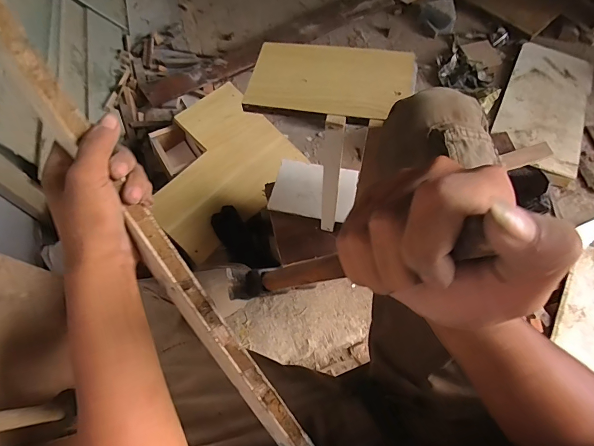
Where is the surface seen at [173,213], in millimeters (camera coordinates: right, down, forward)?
(-332, -27, 975)

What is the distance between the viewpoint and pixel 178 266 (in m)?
0.31

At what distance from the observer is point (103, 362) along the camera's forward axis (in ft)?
0.85

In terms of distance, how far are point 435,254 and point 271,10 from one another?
1664 millimetres

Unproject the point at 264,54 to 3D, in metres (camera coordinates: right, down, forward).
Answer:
(-0.053, -0.273, 0.589)

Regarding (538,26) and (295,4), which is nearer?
(538,26)

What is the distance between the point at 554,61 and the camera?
1.28 meters

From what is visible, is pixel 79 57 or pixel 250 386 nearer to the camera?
pixel 250 386

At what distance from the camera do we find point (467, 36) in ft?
4.68

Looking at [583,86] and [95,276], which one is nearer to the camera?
[95,276]

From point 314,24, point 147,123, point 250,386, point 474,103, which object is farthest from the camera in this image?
point 314,24

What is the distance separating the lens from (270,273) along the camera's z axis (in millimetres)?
334

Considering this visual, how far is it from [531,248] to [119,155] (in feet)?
0.94

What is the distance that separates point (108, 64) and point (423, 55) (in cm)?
118.8

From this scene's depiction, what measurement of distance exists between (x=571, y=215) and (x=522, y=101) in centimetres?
42.2

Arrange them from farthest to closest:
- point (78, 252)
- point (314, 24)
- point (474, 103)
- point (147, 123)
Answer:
point (314, 24)
point (147, 123)
point (474, 103)
point (78, 252)

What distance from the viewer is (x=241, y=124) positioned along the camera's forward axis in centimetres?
113.2

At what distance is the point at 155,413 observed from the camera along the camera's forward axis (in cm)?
27.4

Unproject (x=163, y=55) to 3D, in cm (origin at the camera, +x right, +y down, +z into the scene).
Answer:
(-52.8, -66.4, 143.5)

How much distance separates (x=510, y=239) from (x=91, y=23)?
1.69m

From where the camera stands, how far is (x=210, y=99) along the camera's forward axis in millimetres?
1118

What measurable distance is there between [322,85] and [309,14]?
1.09 metres

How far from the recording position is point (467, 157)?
37.4cm
